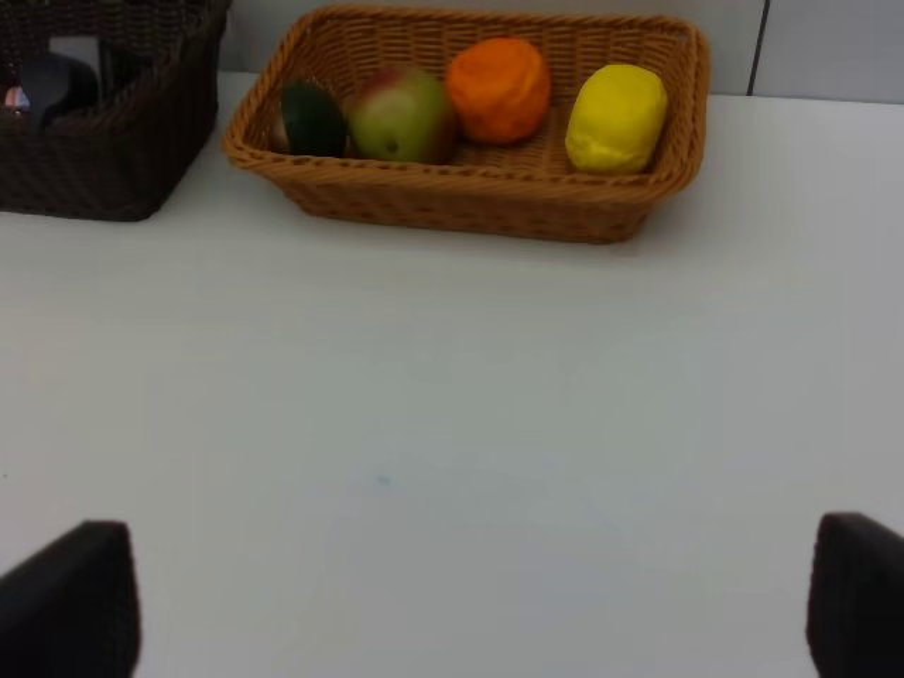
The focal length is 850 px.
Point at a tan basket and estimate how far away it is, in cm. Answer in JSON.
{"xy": [468, 198], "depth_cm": 52.0}
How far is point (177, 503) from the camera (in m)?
0.447
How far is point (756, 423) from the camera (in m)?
0.447
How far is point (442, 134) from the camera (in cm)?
56.5
